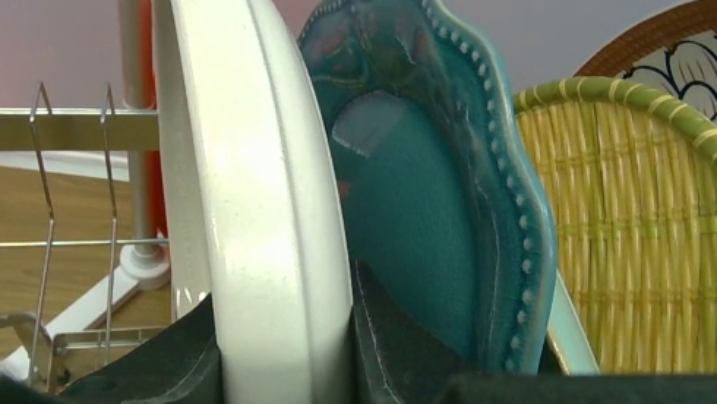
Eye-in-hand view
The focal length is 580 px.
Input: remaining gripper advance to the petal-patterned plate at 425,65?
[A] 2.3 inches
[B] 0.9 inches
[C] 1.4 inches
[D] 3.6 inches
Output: C
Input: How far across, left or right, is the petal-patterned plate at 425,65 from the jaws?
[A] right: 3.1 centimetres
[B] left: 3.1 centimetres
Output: A
